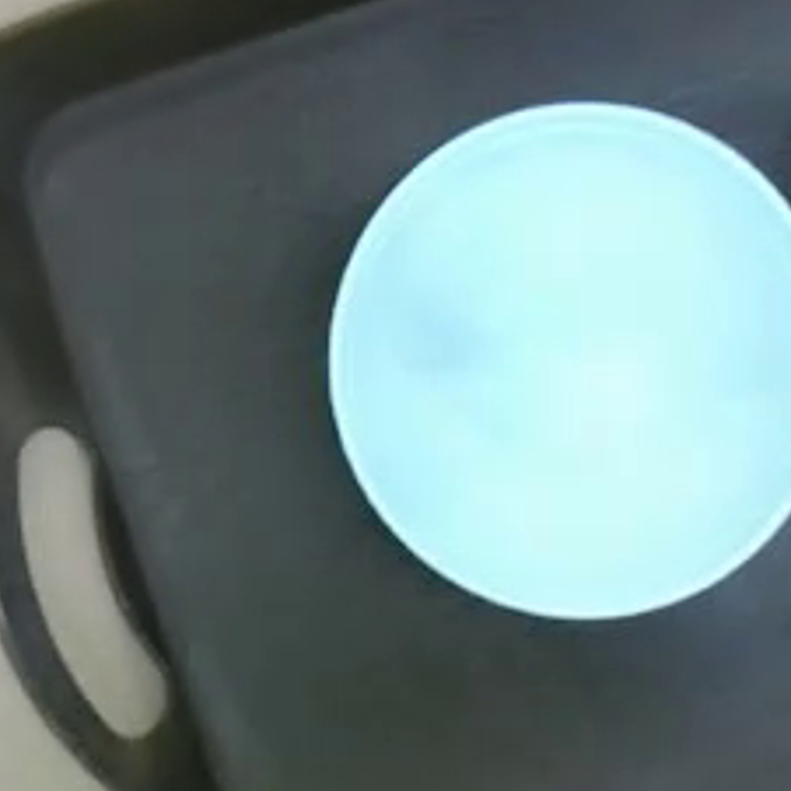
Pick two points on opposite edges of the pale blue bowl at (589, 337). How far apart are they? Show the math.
Real size ≈ 12.2 cm
Edge pixels: (584, 106), (584, 617)
Apparent size = 617 - 106 = 511 px
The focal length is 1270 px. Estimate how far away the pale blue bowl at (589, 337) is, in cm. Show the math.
Distance = focal length * real size / apparent size = 1270 * 12.2 / 511 = 30.3 cm
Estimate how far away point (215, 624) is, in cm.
33.5
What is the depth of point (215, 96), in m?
0.328
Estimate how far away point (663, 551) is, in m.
0.301
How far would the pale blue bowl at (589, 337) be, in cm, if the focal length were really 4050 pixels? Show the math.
Distance = focal length * real size / apparent size = 4050 * 12.2 / 511 = 96.7 cm
